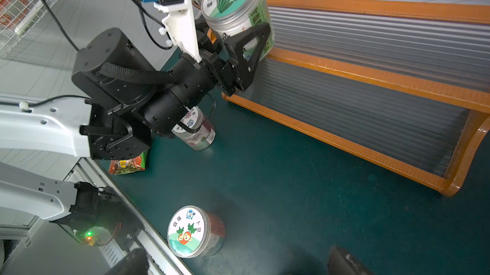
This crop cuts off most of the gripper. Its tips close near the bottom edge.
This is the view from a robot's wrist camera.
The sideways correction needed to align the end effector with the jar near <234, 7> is 0.3 cm to the left.
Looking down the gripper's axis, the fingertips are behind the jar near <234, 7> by 25.5 cm.
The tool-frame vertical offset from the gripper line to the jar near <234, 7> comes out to 13.7 cm up.
